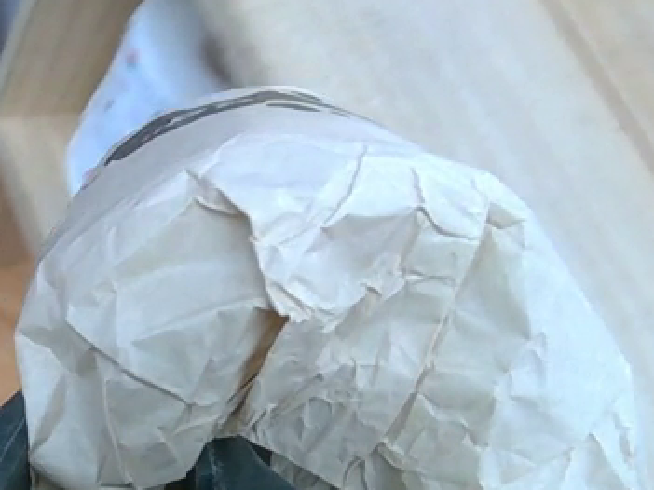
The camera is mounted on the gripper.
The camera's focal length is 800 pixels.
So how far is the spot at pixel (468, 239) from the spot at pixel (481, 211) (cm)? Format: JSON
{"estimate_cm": 0.6}
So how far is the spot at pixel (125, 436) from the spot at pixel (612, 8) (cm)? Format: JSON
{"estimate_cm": 34.0}
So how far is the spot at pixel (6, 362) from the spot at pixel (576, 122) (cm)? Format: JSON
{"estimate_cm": 45.4}
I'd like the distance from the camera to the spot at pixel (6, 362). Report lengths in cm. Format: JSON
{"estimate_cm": 60.7}
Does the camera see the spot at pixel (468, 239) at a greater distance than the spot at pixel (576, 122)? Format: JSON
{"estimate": false}
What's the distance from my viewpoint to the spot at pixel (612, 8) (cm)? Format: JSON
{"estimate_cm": 39.0}
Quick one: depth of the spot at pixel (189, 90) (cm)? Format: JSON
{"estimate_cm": 38.4}
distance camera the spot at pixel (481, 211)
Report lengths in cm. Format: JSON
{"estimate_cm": 13.6}
